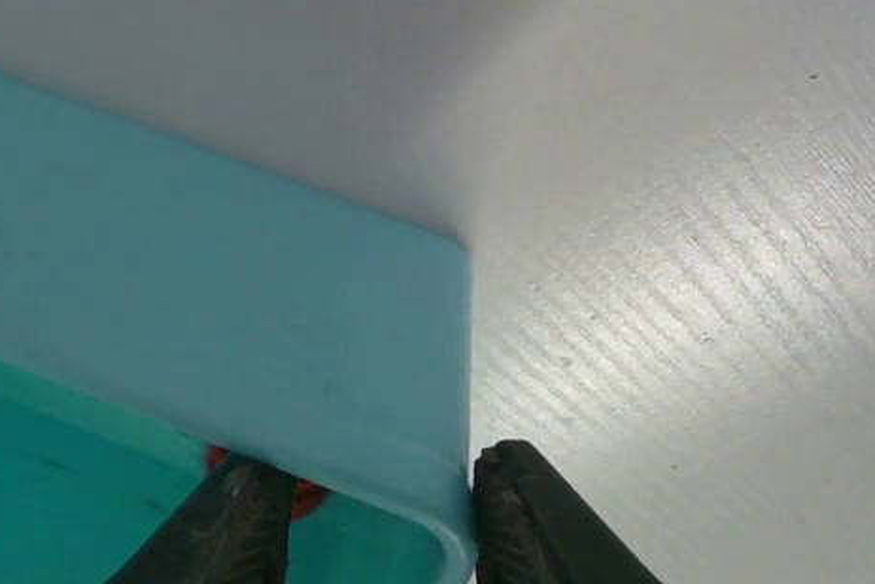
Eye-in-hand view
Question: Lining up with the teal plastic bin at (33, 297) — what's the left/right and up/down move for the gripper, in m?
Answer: 0.042 m to the left and 0.023 m up

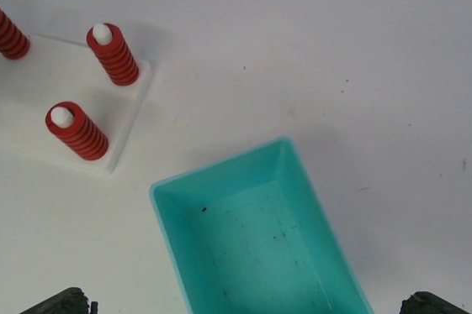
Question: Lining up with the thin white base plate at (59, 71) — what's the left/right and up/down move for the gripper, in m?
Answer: 0.184 m to the left and 0.038 m up

